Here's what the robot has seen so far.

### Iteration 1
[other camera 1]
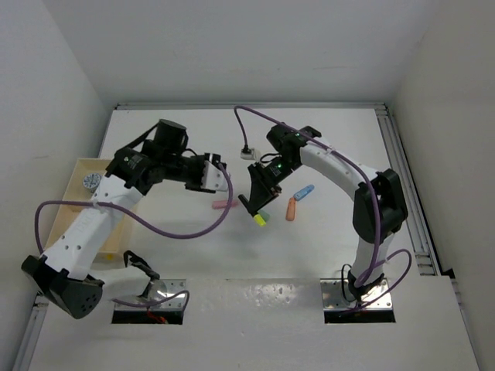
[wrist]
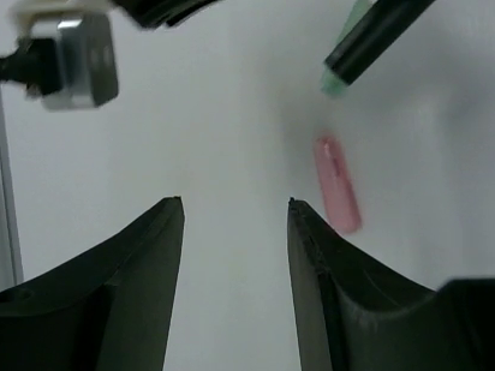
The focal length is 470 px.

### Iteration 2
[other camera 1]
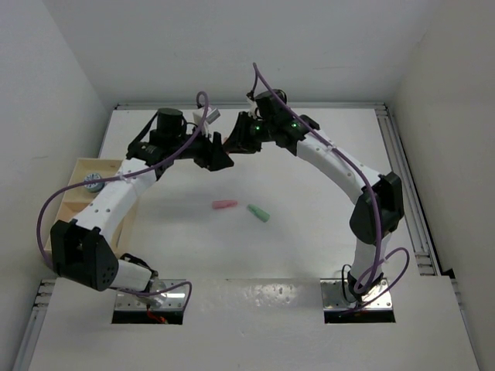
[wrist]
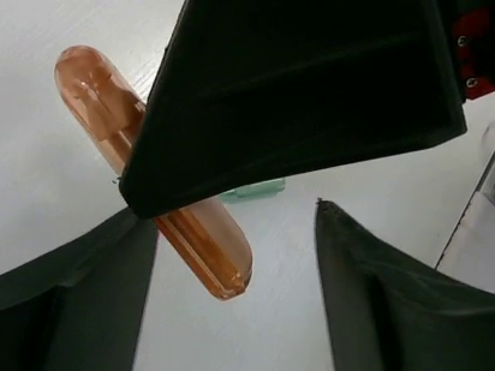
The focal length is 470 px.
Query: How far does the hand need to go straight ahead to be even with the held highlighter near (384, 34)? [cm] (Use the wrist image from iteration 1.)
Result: 7.4
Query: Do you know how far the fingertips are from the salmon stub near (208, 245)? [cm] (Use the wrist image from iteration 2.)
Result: 1.8
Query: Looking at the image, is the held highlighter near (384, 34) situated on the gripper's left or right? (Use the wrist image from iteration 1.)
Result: right
